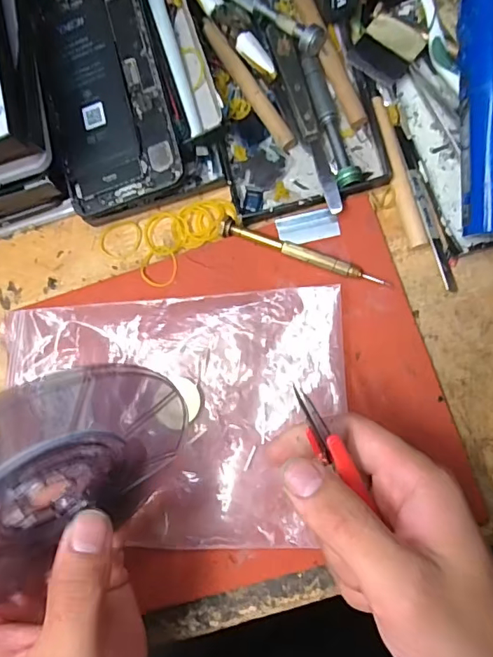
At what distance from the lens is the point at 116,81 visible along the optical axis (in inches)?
12.15

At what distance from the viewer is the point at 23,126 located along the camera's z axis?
257 mm

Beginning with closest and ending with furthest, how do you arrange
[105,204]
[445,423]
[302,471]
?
[302,471] → [445,423] → [105,204]

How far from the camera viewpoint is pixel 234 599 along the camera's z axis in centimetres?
28.8

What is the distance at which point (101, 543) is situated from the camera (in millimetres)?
205

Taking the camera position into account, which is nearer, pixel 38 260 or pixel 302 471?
pixel 302 471

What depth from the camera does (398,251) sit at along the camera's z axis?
306 millimetres

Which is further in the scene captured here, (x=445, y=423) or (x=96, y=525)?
(x=445, y=423)

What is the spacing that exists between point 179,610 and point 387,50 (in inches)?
14.31

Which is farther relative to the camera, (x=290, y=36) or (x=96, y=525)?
(x=290, y=36)

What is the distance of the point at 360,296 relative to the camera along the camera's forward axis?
11.74 inches

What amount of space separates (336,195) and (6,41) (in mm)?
199

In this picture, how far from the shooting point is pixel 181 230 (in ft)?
1.063

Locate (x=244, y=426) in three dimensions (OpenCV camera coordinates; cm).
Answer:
(-0.1, 5.9, 29.4)

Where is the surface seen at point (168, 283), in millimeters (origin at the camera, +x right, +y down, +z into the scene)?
(-50, -29, 319)

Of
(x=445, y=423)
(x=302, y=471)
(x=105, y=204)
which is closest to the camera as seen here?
(x=302, y=471)

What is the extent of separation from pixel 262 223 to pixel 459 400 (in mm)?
162

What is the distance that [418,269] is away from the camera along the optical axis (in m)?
0.303

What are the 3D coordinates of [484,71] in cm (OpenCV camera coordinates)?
(12.6, -13.7, 26.2)

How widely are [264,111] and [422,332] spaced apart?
0.562 feet

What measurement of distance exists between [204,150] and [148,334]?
123mm

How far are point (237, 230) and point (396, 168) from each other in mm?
104

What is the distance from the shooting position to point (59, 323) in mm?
314
